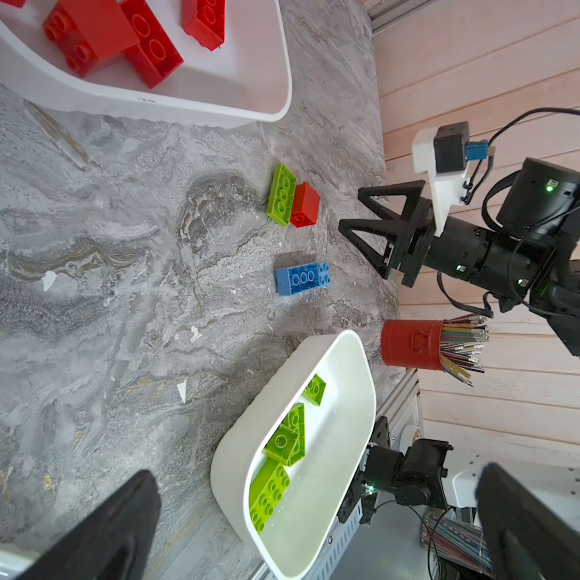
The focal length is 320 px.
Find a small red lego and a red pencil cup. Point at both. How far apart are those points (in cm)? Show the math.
Small red lego: pixel (89, 29), depth: about 20.8 cm
Red pencil cup: pixel (411, 339), depth: about 62.0 cm
Gap in the image plane: about 40.3 cm
Depth gap = 62.0 - 20.8 = 41.2 cm
Straight-line distance = sqrt(gap in the image plane^2 + depth gap^2) = sqrt(40.3^2 + 41.2^2) = 57.6 cm
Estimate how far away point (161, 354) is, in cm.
28.0
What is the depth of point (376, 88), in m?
0.661
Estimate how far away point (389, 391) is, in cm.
68.3
